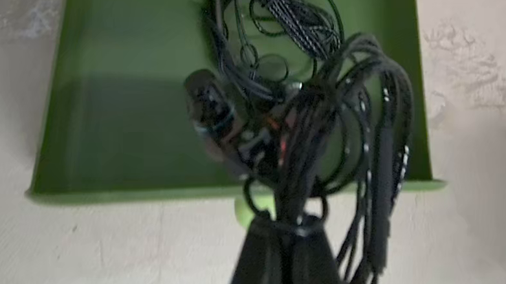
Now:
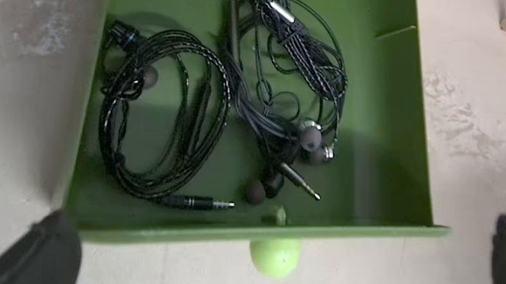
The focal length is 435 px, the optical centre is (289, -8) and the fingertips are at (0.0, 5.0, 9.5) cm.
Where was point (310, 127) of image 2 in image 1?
[296, 88]
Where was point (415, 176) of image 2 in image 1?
[415, 131]
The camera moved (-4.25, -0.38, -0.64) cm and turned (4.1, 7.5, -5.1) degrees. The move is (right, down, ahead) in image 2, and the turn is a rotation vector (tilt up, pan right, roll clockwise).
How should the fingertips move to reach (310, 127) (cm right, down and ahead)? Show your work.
In image 1: (296, 88)
Lens distortion: small
Corrected for the turn = (296, 88) rotated by (-4.1, -7.5, 5.1) degrees = (228, 120)
Parallax in x = 228 - 310 = -82 px
Pixels from centre = 228 - 289 = -61 px
Depth = (focal length * move right - pixels from centre * move ahead) / parallax = (435 * (-4.25) - (-61) * (-0.64)) / (-82) = (-1848.75 - 39.04) / (-82) = -1887.79 / (-82) = 23.0 cm
Right of the camera: about 1.2 cm
Down from the camera: about 6.7 cm
Offset = (right, down, depth) - fingertips = (1.2, 6.7, 23.0) - (0.0, 5.0, 9.5) = (1.2, 1.7, 13.5) cm
Would closing now pinch that exact spot? no
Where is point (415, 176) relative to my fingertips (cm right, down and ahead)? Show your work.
In image 1: (415, 131)
Lens distortion: small
Corrected for the turn = (415, 131) rotated by (-4.1, -7.5, 5.1) degrees = (344, 170)
Parallax in x = 344 - 415 = -71 px
Pixels from centre = 344 - 289 = 55 px
Depth = (focal length * move right - pixels from centre * move ahead) / parallax = (435 * (-4.25) - 55 * (-0.64)) / (-71) = (-1848.75 - (-35.2)) / (-71) = -1813.55 / (-71) = 25.5 cm
Right of the camera: about 7.5 cm
Down from the camera: about 10.2 cm
Offset = (right, down, depth) - fingertips = (7.5, 10.2, 25.5) - (0.0, 5.0, 9.5) = (7.5, 5.2, 16.0) cm
Would closing now pinch that exact spot? no
